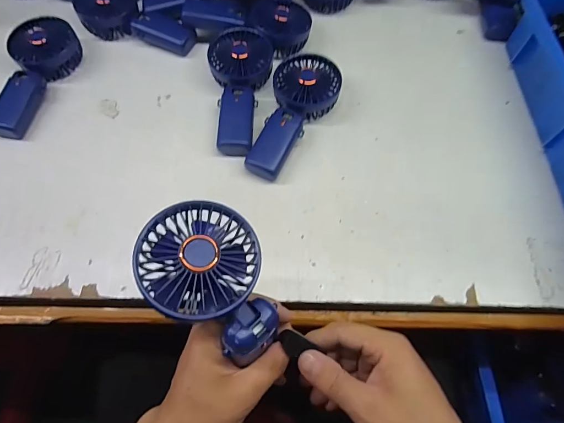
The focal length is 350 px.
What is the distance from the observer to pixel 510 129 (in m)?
0.485

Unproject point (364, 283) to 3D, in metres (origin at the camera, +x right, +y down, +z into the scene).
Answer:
(0.089, 0.078, 0.384)

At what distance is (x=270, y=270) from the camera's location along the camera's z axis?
0.388m

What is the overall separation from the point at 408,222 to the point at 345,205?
0.249 ft

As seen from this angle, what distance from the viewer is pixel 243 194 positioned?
16.99 inches

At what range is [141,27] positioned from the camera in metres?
0.520

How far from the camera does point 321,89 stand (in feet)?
1.474

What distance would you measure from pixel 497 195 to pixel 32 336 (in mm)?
992

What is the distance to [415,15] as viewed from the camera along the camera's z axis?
591 mm

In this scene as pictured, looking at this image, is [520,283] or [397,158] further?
[397,158]

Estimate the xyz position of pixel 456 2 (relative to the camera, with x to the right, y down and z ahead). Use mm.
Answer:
(296, -354, 601)

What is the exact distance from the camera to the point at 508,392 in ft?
1.737

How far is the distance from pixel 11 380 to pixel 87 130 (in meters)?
0.700

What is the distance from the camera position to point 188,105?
0.481m

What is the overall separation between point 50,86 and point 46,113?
0.048 meters

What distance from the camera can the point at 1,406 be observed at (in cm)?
79.6

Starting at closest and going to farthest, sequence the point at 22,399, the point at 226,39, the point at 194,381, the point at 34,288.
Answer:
the point at 194,381
the point at 34,288
the point at 226,39
the point at 22,399

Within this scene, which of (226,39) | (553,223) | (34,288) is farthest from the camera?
(226,39)

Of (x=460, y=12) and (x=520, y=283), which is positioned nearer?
(x=520, y=283)

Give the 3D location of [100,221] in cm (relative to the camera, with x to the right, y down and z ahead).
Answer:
(-21.0, 1.2, 40.6)

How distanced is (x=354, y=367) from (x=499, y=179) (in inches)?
12.27

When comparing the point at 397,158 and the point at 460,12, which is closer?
the point at 397,158

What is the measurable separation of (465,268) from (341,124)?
23.3 centimetres
